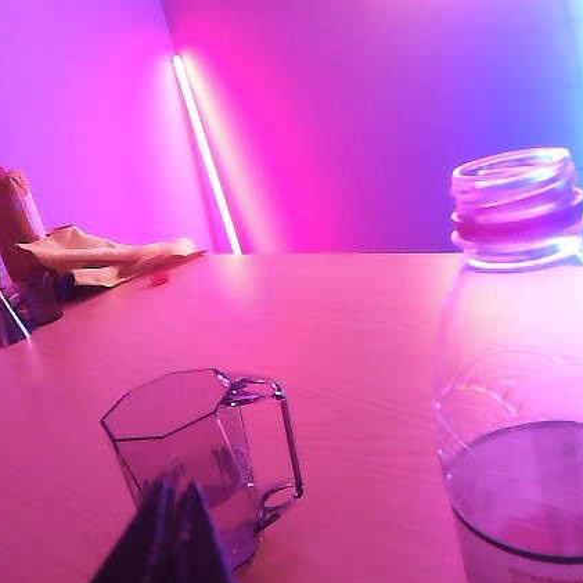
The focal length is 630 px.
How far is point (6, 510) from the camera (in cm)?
50.7
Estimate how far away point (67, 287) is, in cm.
109.8
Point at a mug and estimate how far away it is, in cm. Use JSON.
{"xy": [177, 431], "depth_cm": 33.6}
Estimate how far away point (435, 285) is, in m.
0.716
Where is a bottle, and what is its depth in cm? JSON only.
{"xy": [555, 405], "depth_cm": 17.2}
